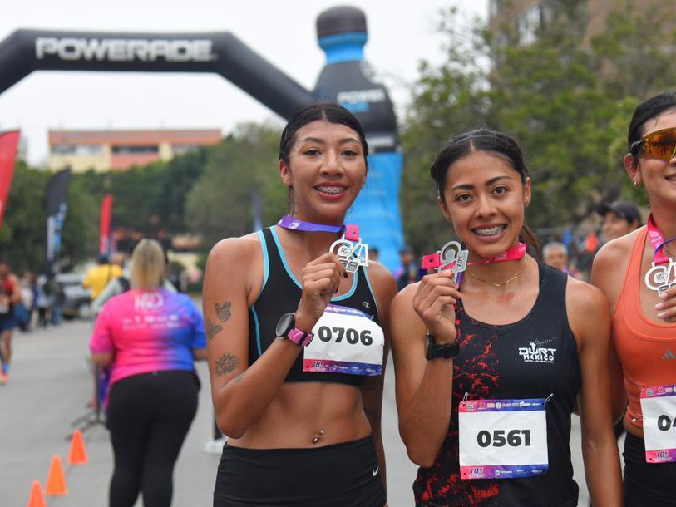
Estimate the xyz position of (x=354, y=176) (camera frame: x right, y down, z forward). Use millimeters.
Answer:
(51, -236, 3326)

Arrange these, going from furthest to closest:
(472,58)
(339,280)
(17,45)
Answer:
(472,58) → (17,45) → (339,280)

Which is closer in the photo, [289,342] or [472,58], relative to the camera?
[289,342]

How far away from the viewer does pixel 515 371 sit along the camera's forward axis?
2.99 metres

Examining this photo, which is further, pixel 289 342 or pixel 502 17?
pixel 502 17

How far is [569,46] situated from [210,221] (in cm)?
4522

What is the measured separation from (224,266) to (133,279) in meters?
4.16

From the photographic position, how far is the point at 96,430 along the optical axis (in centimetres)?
1249

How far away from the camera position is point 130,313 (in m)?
7.06

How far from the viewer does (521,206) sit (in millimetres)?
3152

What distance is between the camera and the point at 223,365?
10.4 ft

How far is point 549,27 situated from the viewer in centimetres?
3499

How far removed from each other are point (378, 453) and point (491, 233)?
0.86m

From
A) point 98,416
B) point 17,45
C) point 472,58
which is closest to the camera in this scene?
point 98,416

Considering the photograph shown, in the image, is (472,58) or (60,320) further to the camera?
(60,320)

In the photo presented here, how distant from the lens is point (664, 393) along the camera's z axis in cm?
298

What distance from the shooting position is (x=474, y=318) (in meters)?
3.07

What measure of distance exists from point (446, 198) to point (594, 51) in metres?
32.4

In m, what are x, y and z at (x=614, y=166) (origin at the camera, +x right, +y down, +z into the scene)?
(6.05, -1.90, 23.62)

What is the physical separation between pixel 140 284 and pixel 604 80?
29899 mm

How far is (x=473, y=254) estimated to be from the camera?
3.17 meters

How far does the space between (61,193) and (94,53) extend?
24.9ft

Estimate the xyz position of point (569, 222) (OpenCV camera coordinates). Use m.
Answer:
(7.22, -0.97, 33.62)
